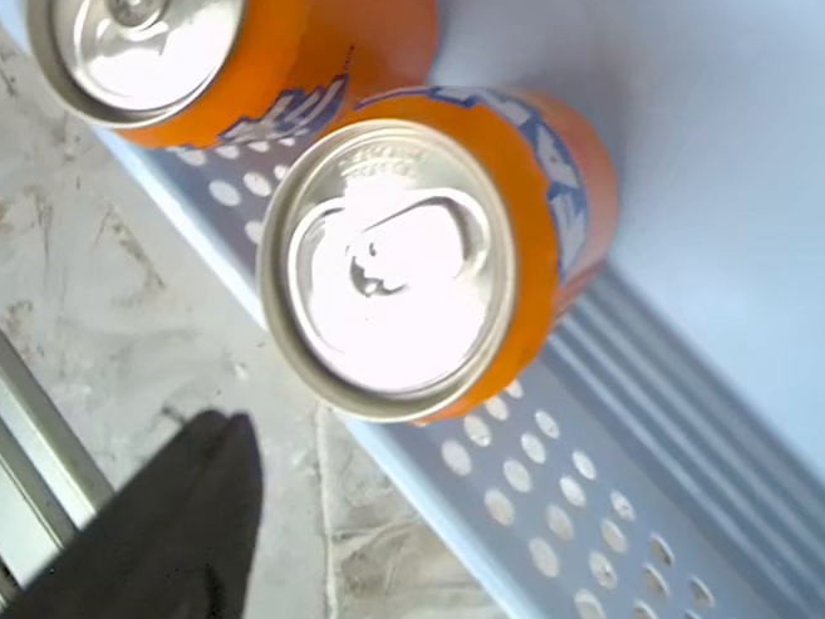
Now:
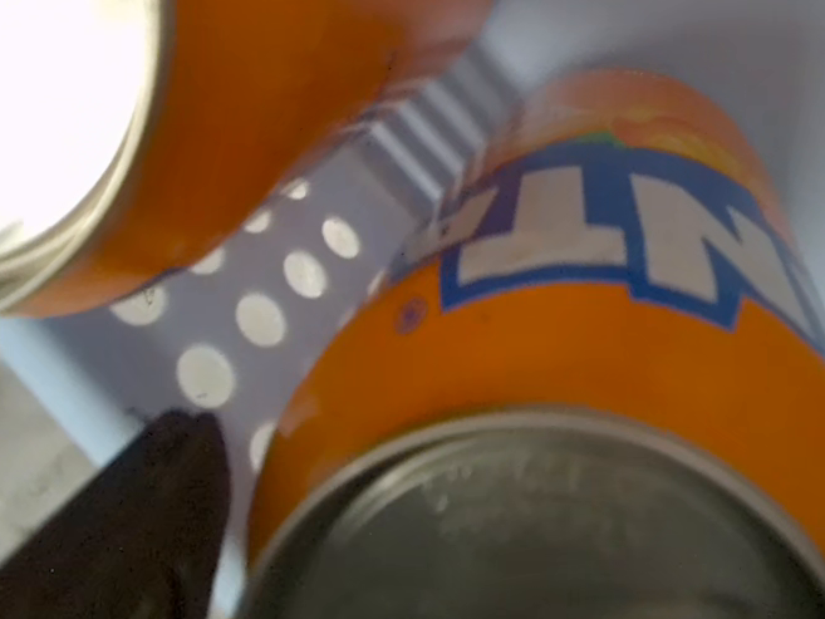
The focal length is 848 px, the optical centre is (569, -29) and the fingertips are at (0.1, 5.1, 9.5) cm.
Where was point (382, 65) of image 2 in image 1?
[345, 59]
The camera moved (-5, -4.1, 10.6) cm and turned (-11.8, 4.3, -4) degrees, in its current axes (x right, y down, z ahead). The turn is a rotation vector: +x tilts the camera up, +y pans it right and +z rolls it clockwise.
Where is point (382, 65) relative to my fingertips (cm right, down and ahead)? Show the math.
Match in image 1: (345, 59)
Lens distortion: small
Corrected for the turn = (345, 59) rotated by (11.8, -4.3, 4) degrees = (275, -135)
Shift in y = -135 - 65 = -200 px
Pixels from centre = -135 - (-29) = -106 px
Depth = (focal length * move down - pixels from centre * move ahead) / shift = (848 * (-4.1) - (-106) * 10.6) / (-200) = (-3476.8 - (-1123.6)) / (-200) = -2353.2 / (-200) = 11.8 cm
Right of the camera = (x - centre x) * depth / focal length = (382 - 569) * 11.8 / 848 = -2.6 cm
Down from the camera = (y - centre y) * depth / focal length = (65 - (-29)) * 11.8 / 848 = 1.3 cm
From the fingertips = (right, down, depth) - fingertips = (-2.6, 1.3, 11.8) - (0.1, 5.1, 9.5) = (-2.7, -3.8, 2.3) cm
If I closed now, would that point be between the fingertips? no
